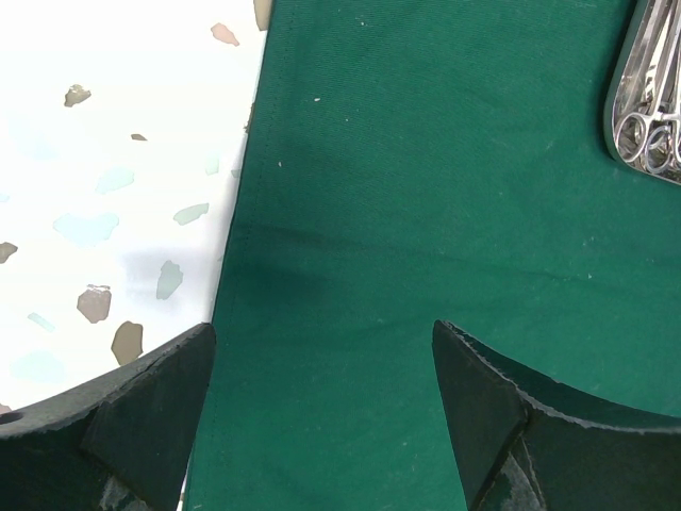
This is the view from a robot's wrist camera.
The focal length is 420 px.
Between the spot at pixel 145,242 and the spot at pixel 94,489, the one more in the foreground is the spot at pixel 94,489.
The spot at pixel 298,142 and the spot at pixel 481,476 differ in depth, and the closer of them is the spot at pixel 481,476.
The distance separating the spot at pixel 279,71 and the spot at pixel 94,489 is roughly 15.1 cm.
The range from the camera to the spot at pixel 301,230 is 18.8 cm.
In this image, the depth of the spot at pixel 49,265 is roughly 15.7 cm.
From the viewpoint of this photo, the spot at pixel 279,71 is 16.8 cm away.
